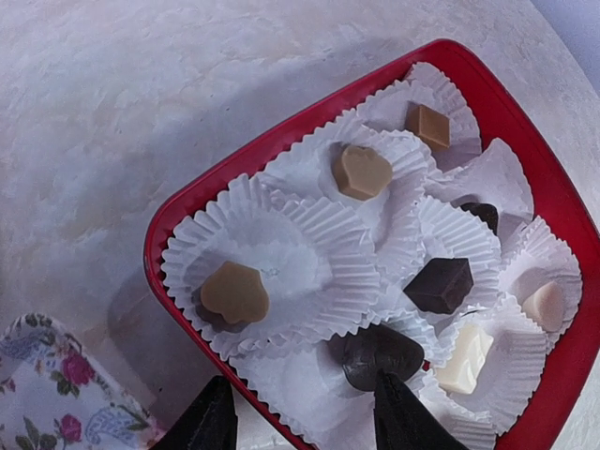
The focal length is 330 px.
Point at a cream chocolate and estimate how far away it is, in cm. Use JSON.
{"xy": [361, 171], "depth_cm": 15.3}
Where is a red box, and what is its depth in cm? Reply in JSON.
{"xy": [501, 117], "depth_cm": 17.2}
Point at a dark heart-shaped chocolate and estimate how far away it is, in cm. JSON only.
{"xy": [378, 347], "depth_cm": 12.9}
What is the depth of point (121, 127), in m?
0.150
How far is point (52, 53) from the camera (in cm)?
15.0
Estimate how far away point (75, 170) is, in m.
0.139
